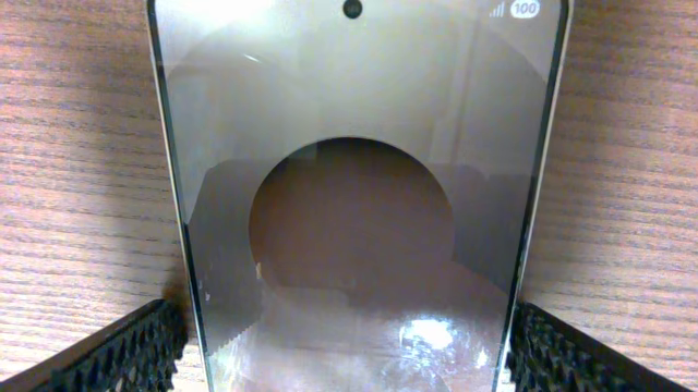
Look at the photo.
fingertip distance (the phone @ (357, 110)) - 57 millimetres.
